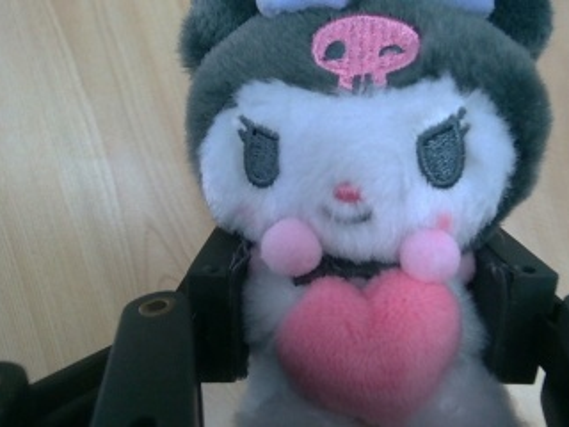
What's the distance from my viewpoint to the plush located at column 354, row 205 (inches)? Reply in plain English.
3 inches from the camera.
Say the depth of point column 192, row 242. Report lengths in inches. Reply in plain English.
9 inches.
distance point column 205, row 143 and point column 568, row 369
Report lengths in inches. Reply in plain English.
Looks like 3 inches.
please estimate depth for point column 416, row 299
Report lengths in inches. Reply in plain English.
It's roughly 3 inches from the lens.
what is distance of point column 205, row 143 to the camera
Report lengths in inches. Reply in plain English.
It's 3 inches away.
How far is point column 192, row 242 away from the plush located at column 354, row 205 (inches)? Reply in plain English.
The distance is about 6 inches.
